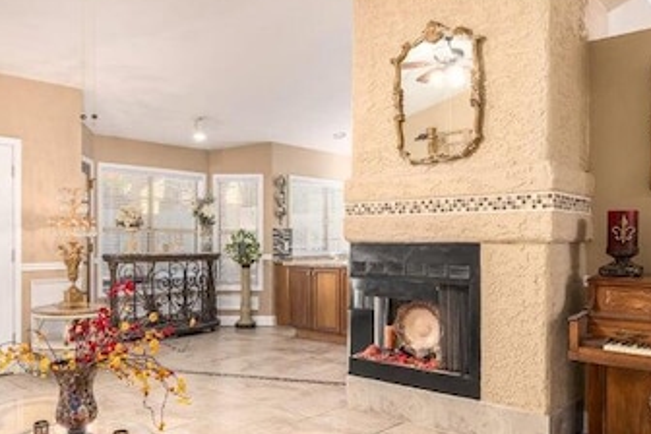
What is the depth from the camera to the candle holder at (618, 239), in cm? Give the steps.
Opposite edges: (620, 209), (620, 277)
Real size across the view ≈ 37.4 cm
Size in the image = 277 - 209 = 68 px
Focal length ≈ 560 px
Distance from the camera = focal length * real size / size in the image = 560 * 37.4 / 68 = 308.0 cm
